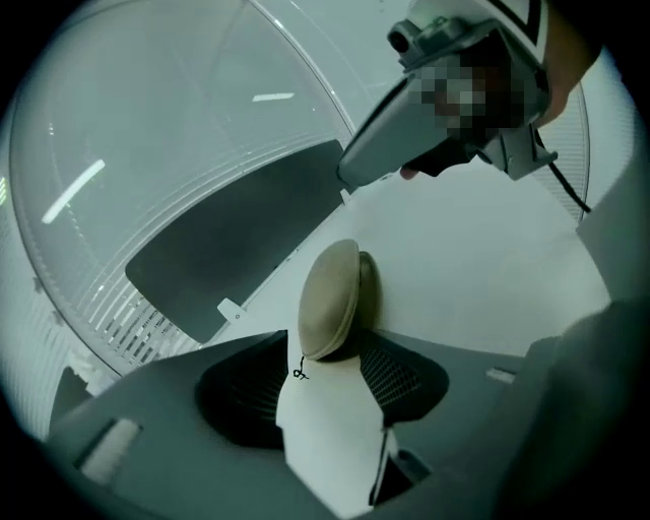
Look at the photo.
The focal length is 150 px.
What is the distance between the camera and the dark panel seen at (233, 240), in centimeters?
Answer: 31.7 centimeters.
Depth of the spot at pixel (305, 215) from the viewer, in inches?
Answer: 18.2 inches.
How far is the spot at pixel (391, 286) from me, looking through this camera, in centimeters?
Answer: 18.1 centimeters.
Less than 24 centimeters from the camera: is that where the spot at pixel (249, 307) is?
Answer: No.
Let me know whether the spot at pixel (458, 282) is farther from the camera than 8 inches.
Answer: No.
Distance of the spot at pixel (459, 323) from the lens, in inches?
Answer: 4.1 inches.
